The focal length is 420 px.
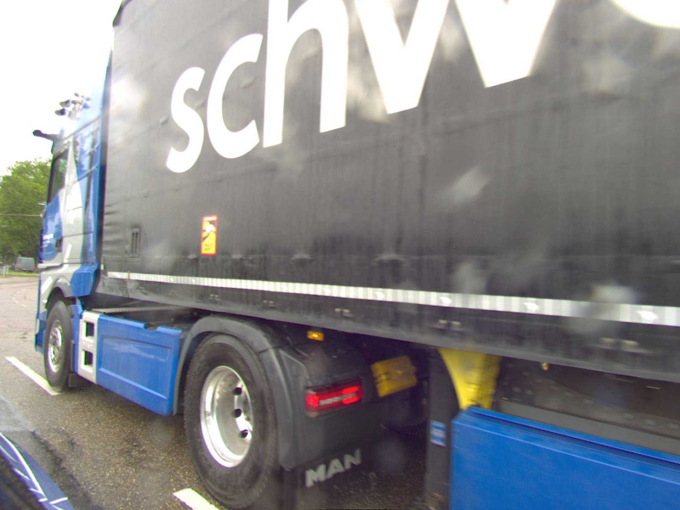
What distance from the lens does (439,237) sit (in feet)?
5.37

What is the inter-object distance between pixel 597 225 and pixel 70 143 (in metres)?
6.31

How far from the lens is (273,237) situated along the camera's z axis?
93.9 inches

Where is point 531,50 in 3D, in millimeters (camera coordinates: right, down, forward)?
(651, -675, 1408)

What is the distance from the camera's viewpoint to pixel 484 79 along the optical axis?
1.53m

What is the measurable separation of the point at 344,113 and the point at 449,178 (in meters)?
0.66

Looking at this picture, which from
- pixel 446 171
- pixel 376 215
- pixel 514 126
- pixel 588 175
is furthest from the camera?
pixel 376 215

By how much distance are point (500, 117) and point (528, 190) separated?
0.27m

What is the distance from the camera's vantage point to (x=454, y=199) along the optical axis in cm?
156

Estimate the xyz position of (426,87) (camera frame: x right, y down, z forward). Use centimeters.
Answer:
(35, -66, 171)

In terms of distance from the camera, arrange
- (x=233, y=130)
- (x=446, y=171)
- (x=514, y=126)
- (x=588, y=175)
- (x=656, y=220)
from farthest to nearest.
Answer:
(x=233, y=130) → (x=446, y=171) → (x=514, y=126) → (x=588, y=175) → (x=656, y=220)

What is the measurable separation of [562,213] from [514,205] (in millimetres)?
165

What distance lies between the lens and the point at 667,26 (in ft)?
3.89

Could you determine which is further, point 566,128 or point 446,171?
point 446,171

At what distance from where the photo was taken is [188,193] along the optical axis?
2.98 metres

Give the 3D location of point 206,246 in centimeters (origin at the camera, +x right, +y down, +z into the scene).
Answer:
(-85, -5, 276)

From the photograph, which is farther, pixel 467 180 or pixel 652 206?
pixel 467 180

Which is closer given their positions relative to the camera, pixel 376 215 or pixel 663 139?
pixel 663 139

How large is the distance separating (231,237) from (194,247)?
1.70 ft

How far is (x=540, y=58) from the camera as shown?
1351 millimetres

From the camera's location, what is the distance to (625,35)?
125 cm

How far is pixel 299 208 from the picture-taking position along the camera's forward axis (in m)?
2.25

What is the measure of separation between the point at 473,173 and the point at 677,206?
62 centimetres
